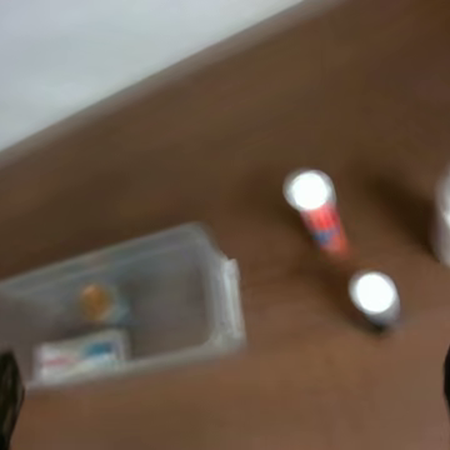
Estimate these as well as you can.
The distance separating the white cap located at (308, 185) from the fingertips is twenty-seven centimetres.
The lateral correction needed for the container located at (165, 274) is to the left.
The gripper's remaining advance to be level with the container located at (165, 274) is thirty-eight centimetres.
